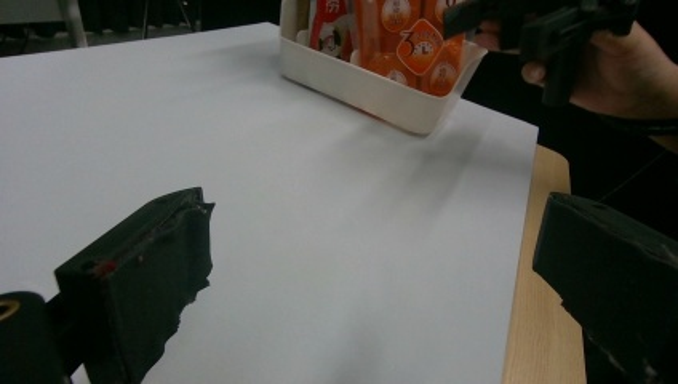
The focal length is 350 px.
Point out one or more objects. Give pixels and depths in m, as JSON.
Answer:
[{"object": "orange snack packets", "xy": [416, 48], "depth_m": 0.367}, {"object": "white tray", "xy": [376, 92], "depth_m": 0.388}]

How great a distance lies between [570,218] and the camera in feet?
0.267

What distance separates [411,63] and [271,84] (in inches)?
6.76

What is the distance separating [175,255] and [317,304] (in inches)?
5.46

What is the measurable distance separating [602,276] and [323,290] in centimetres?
15.4

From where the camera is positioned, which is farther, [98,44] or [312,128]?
[98,44]

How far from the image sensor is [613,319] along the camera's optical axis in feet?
0.229

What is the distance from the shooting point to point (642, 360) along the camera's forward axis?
0.210 feet

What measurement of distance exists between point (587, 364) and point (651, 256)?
0.214 meters

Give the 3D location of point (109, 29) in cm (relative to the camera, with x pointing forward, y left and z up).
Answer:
(205.0, 136.8, 97.0)

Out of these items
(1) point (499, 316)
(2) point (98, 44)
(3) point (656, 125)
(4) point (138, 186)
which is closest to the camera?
(1) point (499, 316)

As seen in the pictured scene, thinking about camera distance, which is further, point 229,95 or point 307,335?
point 229,95

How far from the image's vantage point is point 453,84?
1.209 ft

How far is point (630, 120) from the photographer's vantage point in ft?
1.039

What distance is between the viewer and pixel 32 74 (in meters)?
0.325

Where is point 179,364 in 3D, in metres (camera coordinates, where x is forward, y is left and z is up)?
(0.157, 0.073, -0.078)

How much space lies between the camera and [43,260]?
0.182 meters

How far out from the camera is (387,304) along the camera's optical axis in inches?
8.19
